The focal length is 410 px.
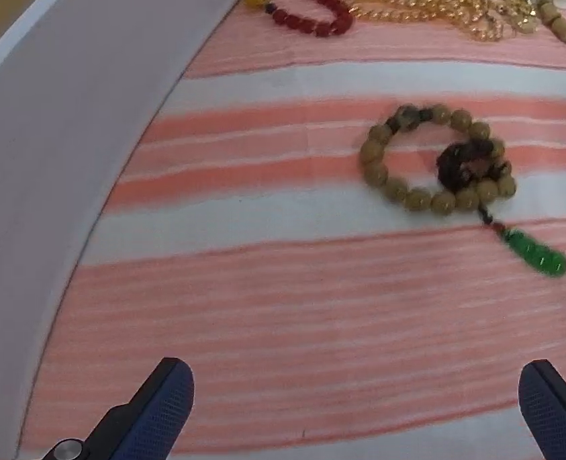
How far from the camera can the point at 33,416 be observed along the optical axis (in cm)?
16.1

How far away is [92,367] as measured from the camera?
169mm

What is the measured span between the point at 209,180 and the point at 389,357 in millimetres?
117

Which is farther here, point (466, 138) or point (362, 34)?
point (362, 34)

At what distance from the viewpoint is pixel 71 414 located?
0.160 meters

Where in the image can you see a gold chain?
(438, 2)

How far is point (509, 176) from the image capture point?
184mm

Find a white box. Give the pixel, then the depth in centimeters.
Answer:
(22, 140), 13.1 centimeters

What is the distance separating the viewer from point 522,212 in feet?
0.597

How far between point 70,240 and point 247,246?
85 mm

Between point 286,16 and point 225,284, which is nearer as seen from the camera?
point 225,284

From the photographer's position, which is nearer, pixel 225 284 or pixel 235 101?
pixel 225 284

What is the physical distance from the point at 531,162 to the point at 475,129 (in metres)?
0.037

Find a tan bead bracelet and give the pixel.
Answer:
(434, 164)

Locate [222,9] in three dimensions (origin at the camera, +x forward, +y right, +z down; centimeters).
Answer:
(24.1, -4.4, -14.1)

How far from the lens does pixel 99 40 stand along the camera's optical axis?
0.152m

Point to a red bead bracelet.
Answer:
(305,5)

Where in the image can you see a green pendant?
(540, 256)

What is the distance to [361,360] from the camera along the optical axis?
162mm

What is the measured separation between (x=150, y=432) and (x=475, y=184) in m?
0.173

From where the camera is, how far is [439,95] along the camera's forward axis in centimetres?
21.4

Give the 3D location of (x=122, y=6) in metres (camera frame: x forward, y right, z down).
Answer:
(0.155, -0.074, -0.097)
